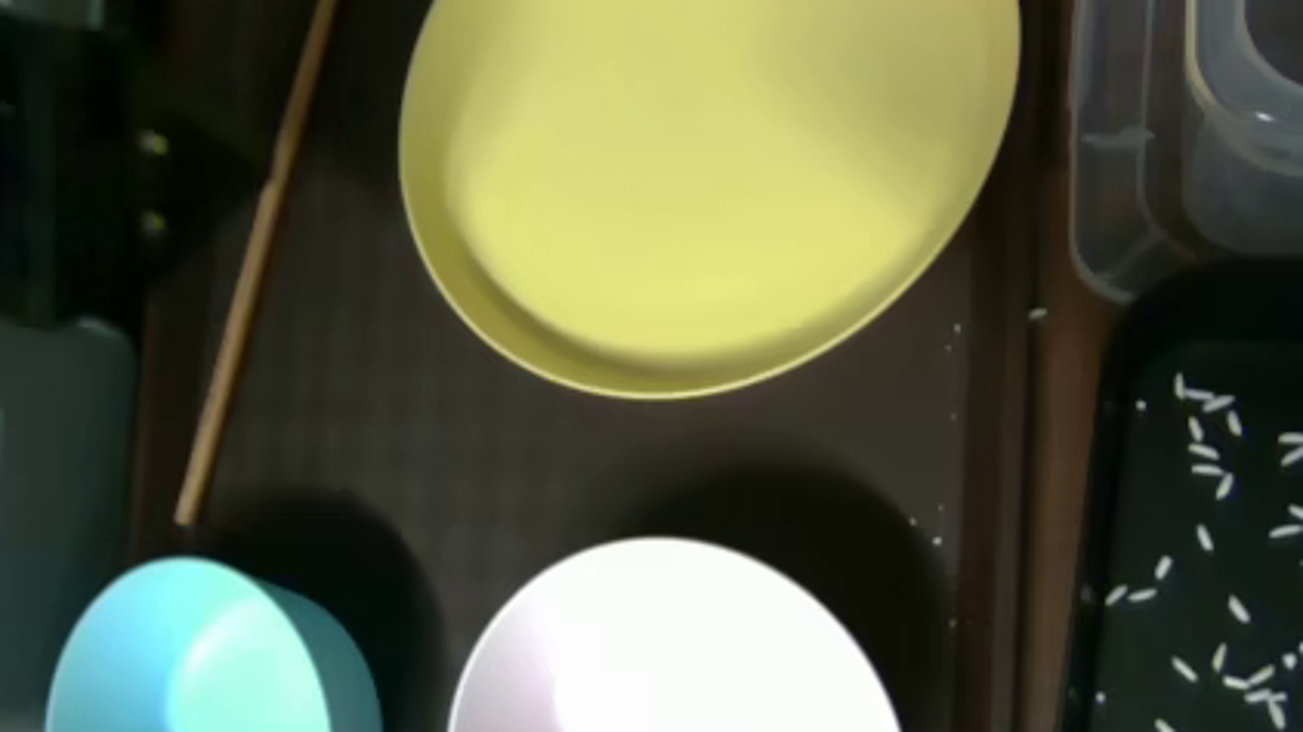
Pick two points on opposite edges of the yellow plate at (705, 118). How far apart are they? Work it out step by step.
True size ≈ 17.9 cm
Edges: (402, 165), (989, 165)
Size in the image = 989 - 402 = 587 px
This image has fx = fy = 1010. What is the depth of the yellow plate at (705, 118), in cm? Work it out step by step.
Depth = focal length × true size / size in the image = 1010 × 17.9 / 587 = 30.8 cm
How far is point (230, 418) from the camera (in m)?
0.375
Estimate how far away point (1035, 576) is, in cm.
25.9
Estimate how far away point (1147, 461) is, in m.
0.251
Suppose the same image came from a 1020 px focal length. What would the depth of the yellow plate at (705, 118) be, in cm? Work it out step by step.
Depth = focal length × true size / size in the image = 1020 × 17.9 / 587 = 31.1 cm
